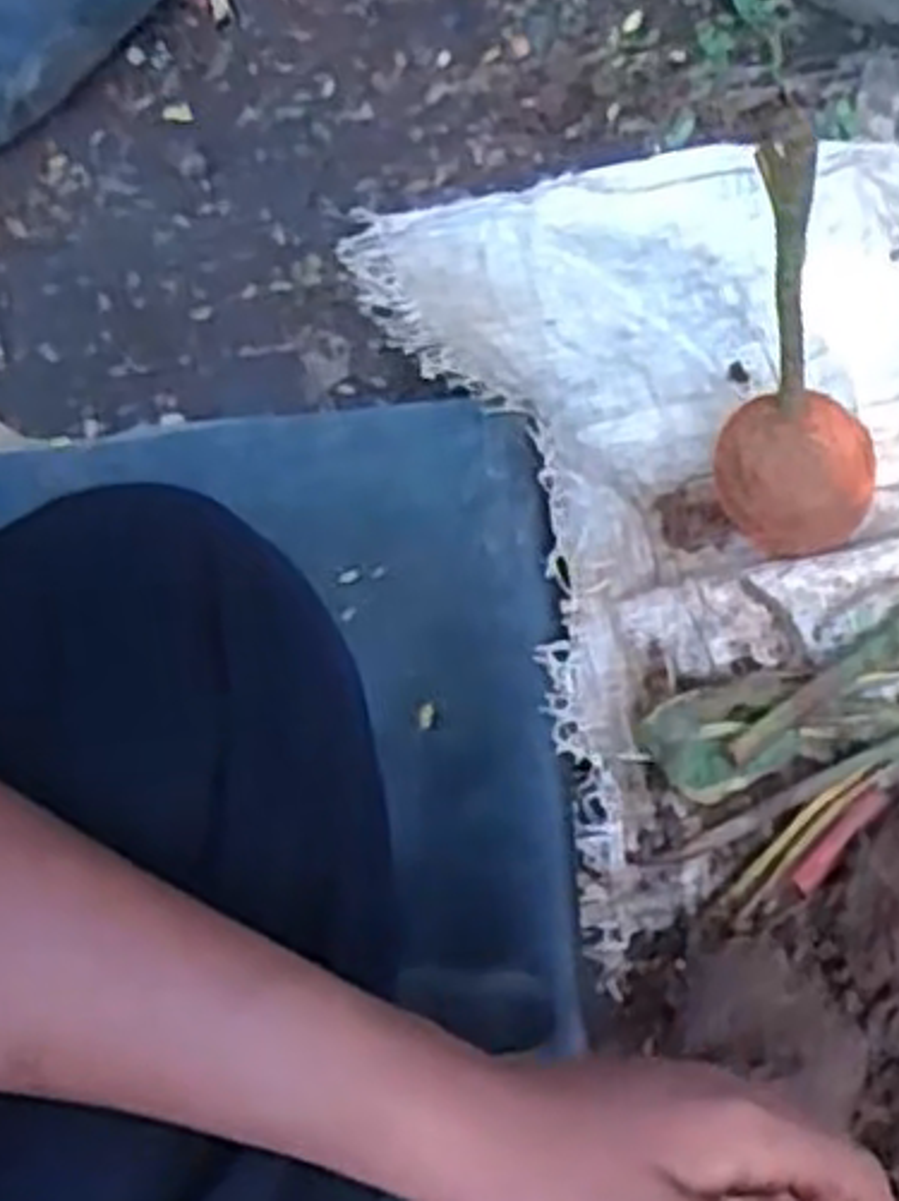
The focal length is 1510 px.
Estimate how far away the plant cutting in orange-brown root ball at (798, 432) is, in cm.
63.4
